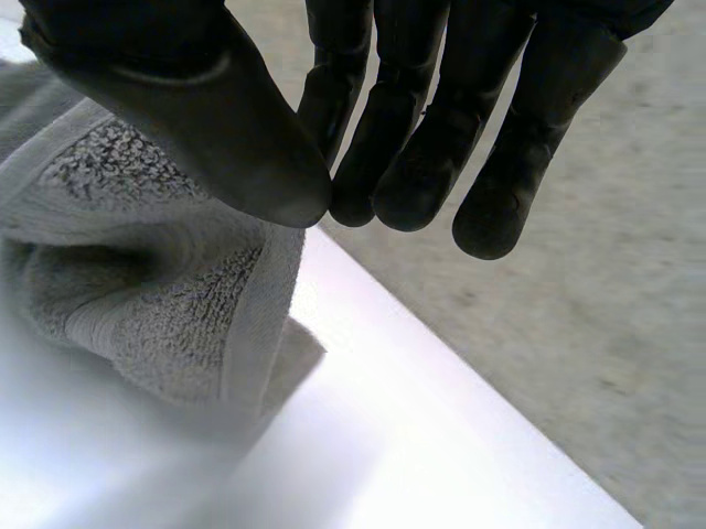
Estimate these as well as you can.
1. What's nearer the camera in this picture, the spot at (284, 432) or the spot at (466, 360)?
the spot at (284, 432)
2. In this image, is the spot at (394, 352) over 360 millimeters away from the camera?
yes
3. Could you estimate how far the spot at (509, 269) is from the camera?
around 593 millimeters
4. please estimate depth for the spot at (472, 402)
around 532 millimeters
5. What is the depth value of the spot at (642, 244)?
around 519 millimeters
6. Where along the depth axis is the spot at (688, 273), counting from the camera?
around 499 millimeters
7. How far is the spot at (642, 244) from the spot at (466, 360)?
around 270 millimeters
